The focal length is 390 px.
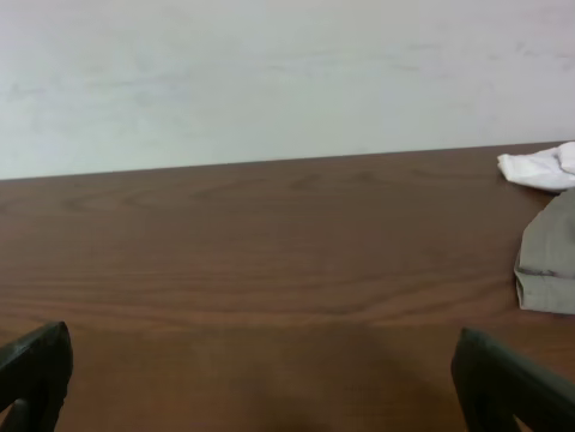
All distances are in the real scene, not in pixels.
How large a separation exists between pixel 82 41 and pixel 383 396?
56.1 cm

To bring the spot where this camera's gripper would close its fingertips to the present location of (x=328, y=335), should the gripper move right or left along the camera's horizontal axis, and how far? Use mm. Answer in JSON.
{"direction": "right", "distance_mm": 39}

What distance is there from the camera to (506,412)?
0.081 meters

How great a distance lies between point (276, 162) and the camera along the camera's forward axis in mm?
608

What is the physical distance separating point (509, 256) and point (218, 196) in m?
0.343

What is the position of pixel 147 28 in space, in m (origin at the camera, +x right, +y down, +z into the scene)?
(-0.187, -0.251, 0.505)

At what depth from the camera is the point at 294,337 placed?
31.5 cm

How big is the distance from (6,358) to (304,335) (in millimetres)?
264

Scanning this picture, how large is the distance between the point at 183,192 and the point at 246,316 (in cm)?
26.3

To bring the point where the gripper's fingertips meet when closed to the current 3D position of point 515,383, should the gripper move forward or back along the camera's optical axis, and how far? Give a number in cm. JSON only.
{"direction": "back", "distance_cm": 1.8}

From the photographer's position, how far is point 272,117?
1.847 ft

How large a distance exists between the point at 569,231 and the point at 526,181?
0.418 feet

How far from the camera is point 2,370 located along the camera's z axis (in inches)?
2.70

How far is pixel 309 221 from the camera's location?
457 mm

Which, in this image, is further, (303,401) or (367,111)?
(367,111)

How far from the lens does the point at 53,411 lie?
0.281 feet

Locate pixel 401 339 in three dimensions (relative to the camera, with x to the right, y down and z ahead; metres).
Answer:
(0.088, 0.096, 0.308)

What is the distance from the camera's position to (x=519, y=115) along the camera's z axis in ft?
1.814

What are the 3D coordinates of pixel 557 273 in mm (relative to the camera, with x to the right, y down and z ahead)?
(219, 46, 329)

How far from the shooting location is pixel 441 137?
57.2 centimetres

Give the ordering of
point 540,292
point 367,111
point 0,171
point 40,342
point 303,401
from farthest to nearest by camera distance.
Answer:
point 0,171
point 367,111
point 540,292
point 303,401
point 40,342

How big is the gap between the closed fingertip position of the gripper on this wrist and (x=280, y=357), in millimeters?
217

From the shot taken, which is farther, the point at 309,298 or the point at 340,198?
the point at 340,198

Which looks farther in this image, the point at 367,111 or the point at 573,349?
the point at 367,111

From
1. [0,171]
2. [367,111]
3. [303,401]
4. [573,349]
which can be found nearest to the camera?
[303,401]

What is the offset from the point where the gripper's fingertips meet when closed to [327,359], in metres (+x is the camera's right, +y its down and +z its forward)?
(0.036, 0.073, 0.200)

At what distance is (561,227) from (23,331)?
504 mm
